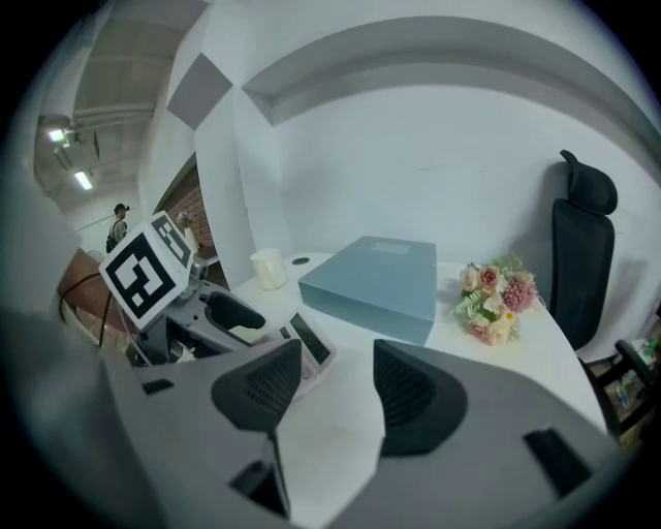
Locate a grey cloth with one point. This image doesn't seem to have a grey cloth in it.
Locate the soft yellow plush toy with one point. I don't see any soft yellow plush toy in this image.
